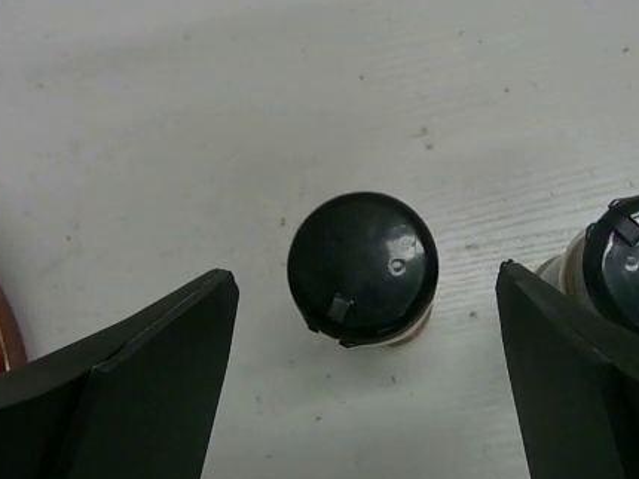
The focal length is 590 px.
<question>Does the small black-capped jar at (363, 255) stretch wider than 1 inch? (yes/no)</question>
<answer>Yes</answer>
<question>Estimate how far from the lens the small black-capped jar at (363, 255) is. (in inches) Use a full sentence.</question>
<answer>Seen from the camera, the small black-capped jar at (363, 255) lies at a depth of 6.2 inches.</answer>
